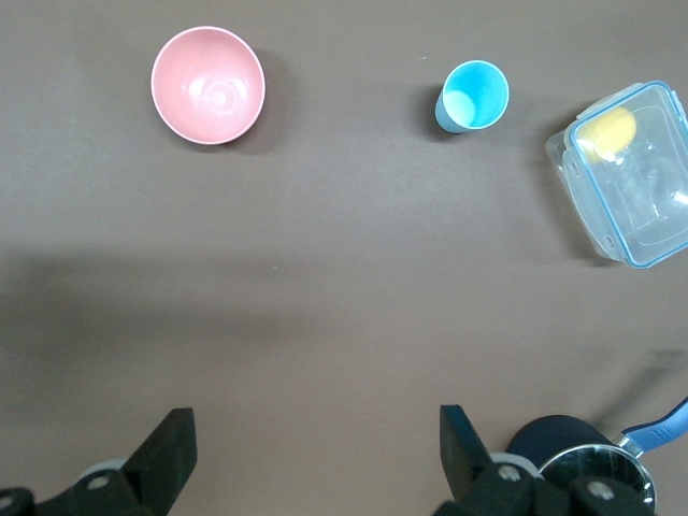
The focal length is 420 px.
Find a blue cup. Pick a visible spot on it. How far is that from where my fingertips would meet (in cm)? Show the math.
Where the fingertips would meet: at (319, 411), depth: about 16.4 cm
Blue cup: at (474, 97), depth: about 54.5 cm
Ahead = object depth - fingertip depth = 54.5 - 16.4 = 38.1 cm
Right of the fingertips: about 17.9 cm
Down from the fingertips: about -27.4 cm
Distance = sqrt(ahead^2 + right^2 + down^2) = sqrt(38.1^2 + 17.9^2 + (-27.4)^2) = 50.2 cm
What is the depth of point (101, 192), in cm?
55.4
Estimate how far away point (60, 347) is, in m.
0.578
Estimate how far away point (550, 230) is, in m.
0.580
